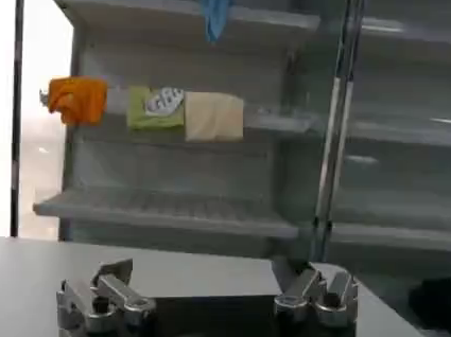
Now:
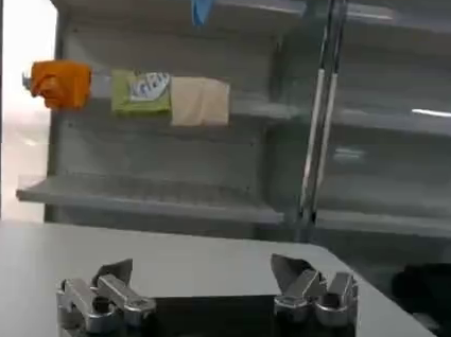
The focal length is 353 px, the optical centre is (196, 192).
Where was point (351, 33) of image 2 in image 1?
[365, 47]
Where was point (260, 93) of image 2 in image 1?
[273, 108]
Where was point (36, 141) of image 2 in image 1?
[53, 155]
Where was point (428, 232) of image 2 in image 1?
[446, 246]
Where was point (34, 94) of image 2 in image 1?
[51, 110]
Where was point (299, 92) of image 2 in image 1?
[312, 106]
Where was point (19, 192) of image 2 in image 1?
[36, 206]
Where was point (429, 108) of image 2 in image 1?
[448, 118]
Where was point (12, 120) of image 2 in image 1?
[28, 134]
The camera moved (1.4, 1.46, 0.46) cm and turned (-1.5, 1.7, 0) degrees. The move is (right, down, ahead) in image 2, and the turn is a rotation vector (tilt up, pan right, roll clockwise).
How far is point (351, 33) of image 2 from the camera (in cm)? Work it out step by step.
In image 1: (365, 47)
Lens distortion: small
Corrected for the turn = (365, 47) rotated by (1.5, -1.7, 0) degrees = (354, 38)
Parallax in y = 38 − 33 = 5 px, too small to triangulate
Depth ≈ 113.9 cm
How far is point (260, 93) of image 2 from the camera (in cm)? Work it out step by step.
In image 1: (273, 108)
Lens distortion: small
Corrected for the turn = (273, 108) rotated by (1.5, -1.7, 0) degrees = (263, 99)
Parallax in y = 99 − 93 = 6 px, too small to triangulate
Depth ≈ 152.7 cm
